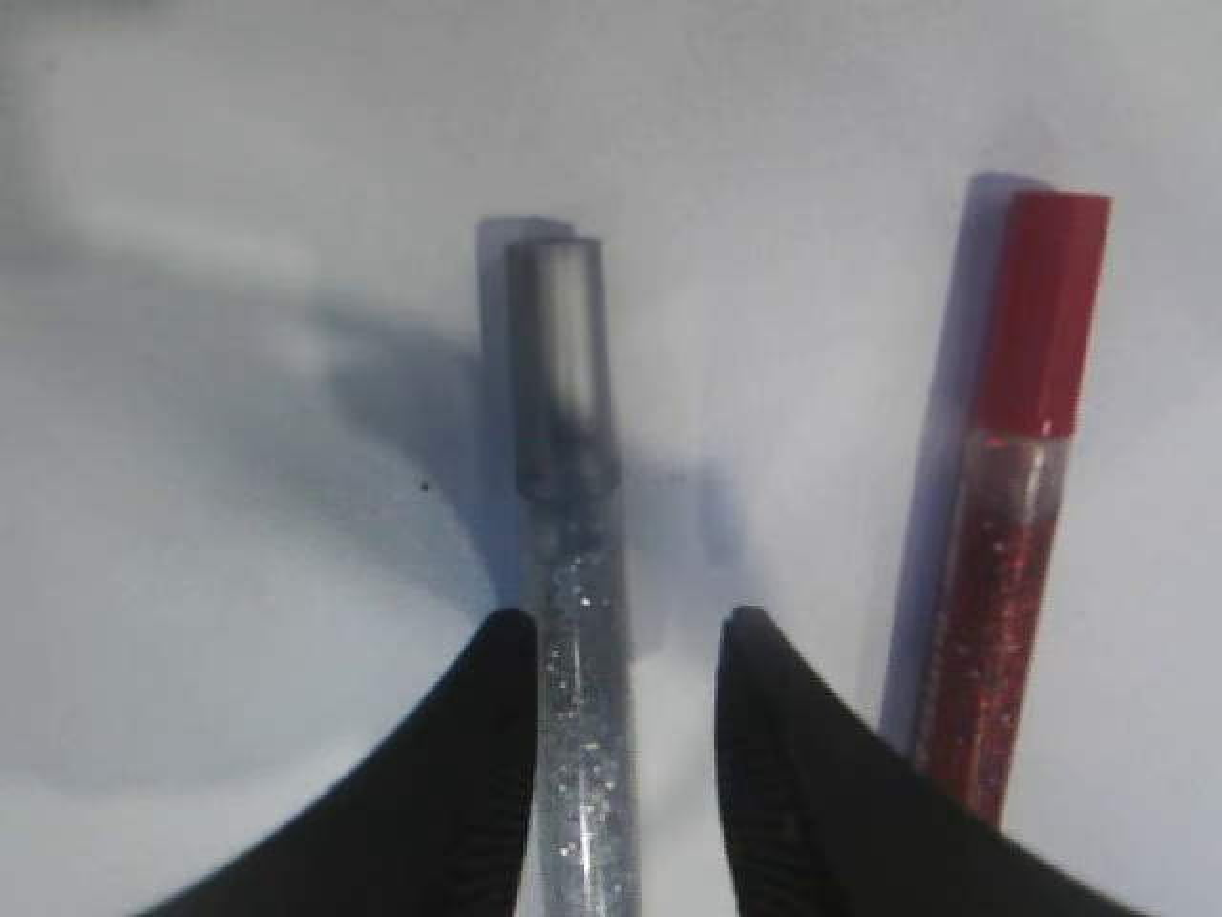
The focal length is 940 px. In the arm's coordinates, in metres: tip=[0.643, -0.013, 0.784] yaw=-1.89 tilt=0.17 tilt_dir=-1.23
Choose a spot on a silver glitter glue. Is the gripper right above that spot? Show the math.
Silver glitter glue: at (575, 575)
Going straight down, the gripper lands at: (619, 643)
Gap right in the picture ≈ -0.005 m
Gap up in the picture ≈ 0.010 m
Picture right, in the arm's axes = (cos(yaw), sin(yaw)) = (cos(-1.89), sin(-1.89)) = (-0.314, -0.949)
Picture up, in the arm's axes = (-sin(yaw), cos(yaw)) = (0.949, -0.314)
Move = gap right × picture right + gap up × picture up = -0.005 × (-0.314, -0.949) + 0.010 × (0.949, -0.314) = (0.011, 0.002) m
Target = tip + move = (0.643, -0.013) + (0.011, 0.002) = (0.654, -0.011) m
Length of the move = √(0.011² + 0.002²) = 0.011 m
Lined up (within 0.02 m)? 0.011 < 0.02, so yes
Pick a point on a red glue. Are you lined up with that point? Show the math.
Red glue: at (1003, 537)
Going straight down, the gripper lands at: (619, 643)
Gap right in the picture ≈ 0.055 m
Gap up in the picture ≈ 0.013 m
Picture right, in the arm's axes = (cos(yaw), sin(yaw)) = (cos(-1.89), sin(-1.89)) = (-0.314, -0.949)
Picture up, in the arm's axes = (-sin(yaw), cos(yaw)) = (0.949, -0.314)
Move = gap right × picture right + gap up × picture up = 0.055 × (-0.314, -0.949) + 0.013 × (0.949, -0.314) = (-0.005, -0.056) m
Target = tip + move = (0.643, -0.013) + (-0.005, -0.056) = (0.638, -0.069) m
Length of the move = √((-0.005)² + (-0.056)²) = 0.056 m
Lined up (within 0.02 m)? 0.056 ≥ 0.02, so no
